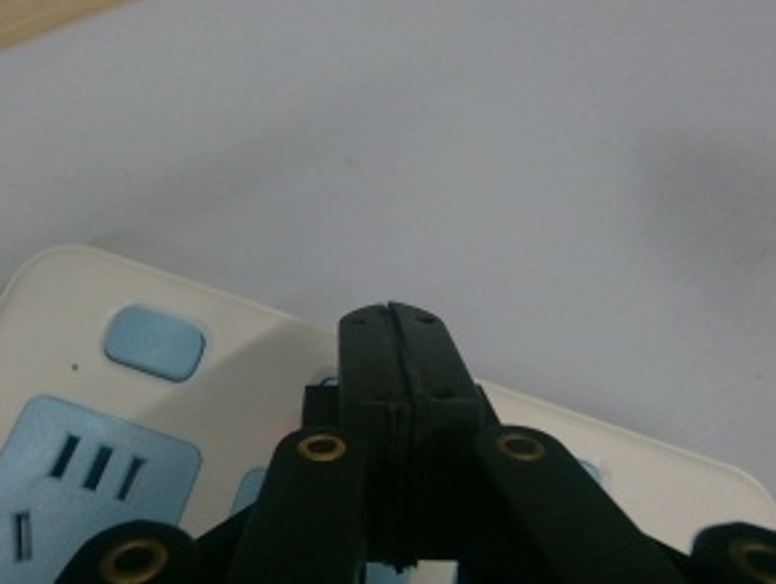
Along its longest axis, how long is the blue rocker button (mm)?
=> Approx. 19 millimetres.
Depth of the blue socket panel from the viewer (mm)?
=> Approx. 101 millimetres.
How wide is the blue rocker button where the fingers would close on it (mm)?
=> Approx. 12 millimetres.
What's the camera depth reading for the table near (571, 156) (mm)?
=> Approx. 185 millimetres.
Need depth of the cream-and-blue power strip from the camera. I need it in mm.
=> Approx. 107 millimetres.
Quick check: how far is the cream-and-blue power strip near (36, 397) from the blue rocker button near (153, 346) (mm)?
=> Approx. 23 millimetres.
